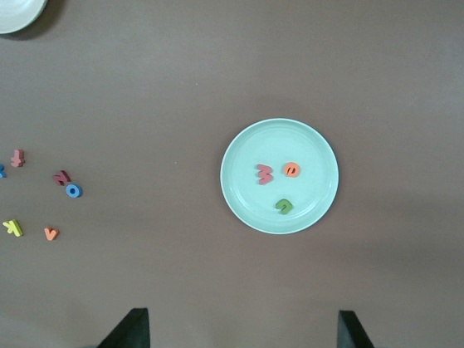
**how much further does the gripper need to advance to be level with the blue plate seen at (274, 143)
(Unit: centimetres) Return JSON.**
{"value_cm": 39.5}

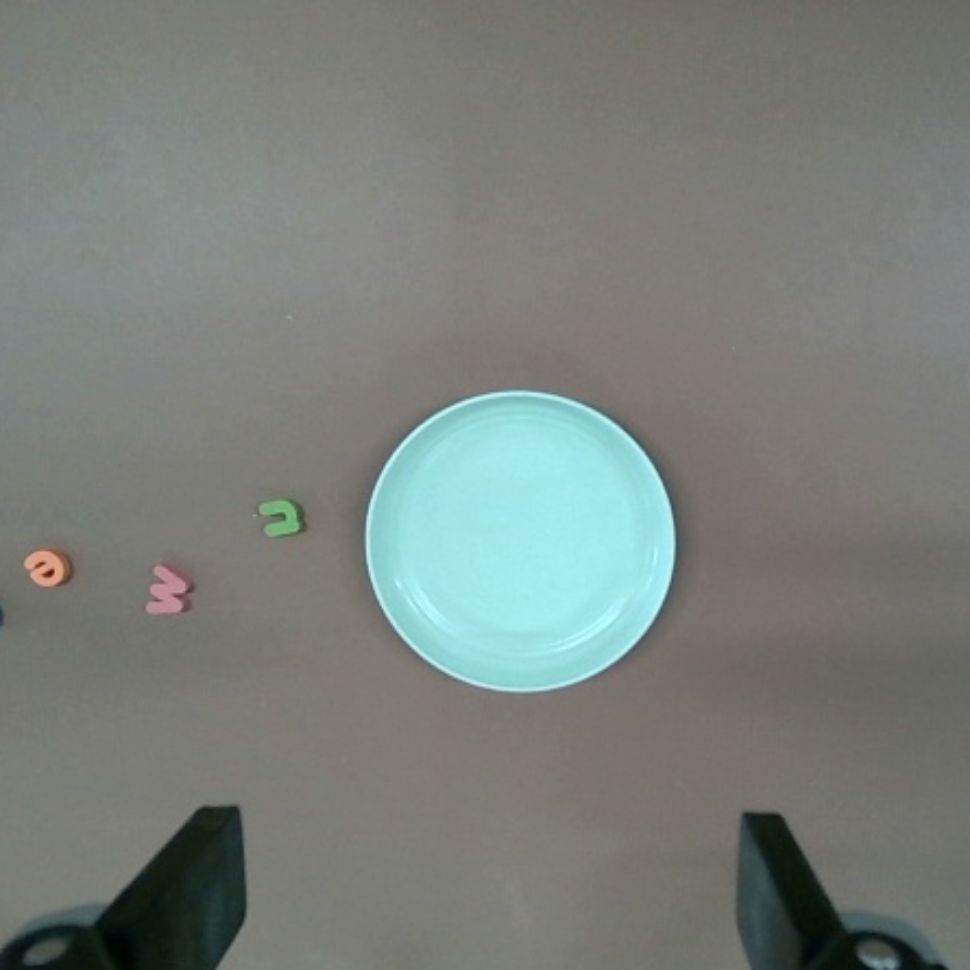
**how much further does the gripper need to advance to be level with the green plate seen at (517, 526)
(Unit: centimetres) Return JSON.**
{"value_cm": 39.8}

